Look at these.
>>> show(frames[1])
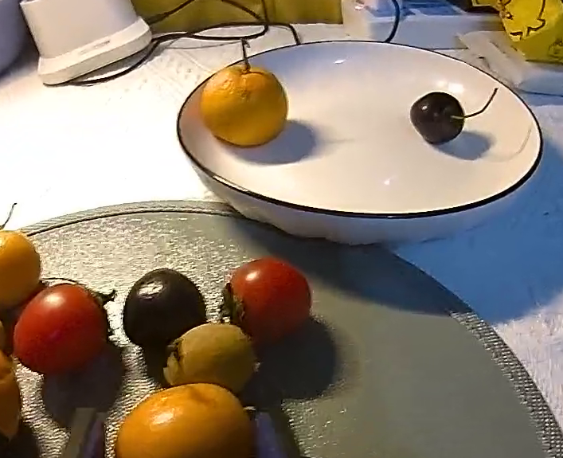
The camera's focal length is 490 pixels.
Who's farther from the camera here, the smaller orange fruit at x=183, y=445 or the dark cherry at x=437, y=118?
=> I'd go with the dark cherry.
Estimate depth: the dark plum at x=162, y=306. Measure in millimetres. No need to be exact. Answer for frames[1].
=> About 150 mm from the camera.
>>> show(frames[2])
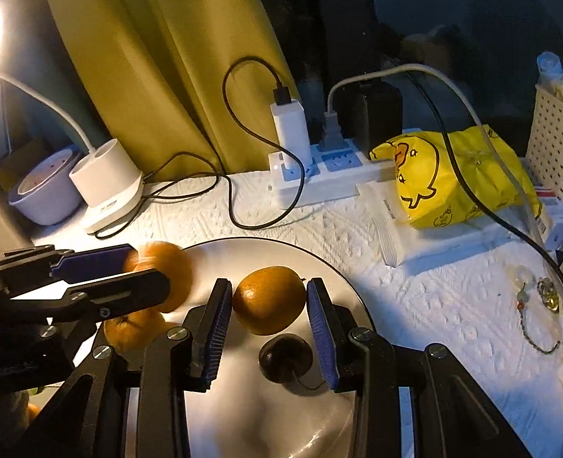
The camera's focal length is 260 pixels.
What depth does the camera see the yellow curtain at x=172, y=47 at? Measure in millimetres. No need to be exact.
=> 200 mm, roughly.
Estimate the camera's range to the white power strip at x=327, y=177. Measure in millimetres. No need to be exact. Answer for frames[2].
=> Around 228 mm.
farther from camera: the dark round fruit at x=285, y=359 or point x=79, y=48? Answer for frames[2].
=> Point x=79, y=48 is deeper.
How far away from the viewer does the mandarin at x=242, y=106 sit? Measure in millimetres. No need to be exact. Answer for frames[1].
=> It's roughly 233 mm from the lens.
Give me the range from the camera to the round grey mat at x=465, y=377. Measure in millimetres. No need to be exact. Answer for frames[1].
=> 148 mm or so.
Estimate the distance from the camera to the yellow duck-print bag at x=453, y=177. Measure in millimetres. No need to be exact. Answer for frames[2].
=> About 138 mm from the camera.
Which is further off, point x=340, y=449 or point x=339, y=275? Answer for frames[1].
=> My answer is point x=339, y=275.
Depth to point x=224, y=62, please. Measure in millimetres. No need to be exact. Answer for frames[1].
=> Roughly 365 mm.
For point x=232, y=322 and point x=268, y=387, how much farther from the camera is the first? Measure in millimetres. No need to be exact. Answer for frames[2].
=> Approximately 34 mm.
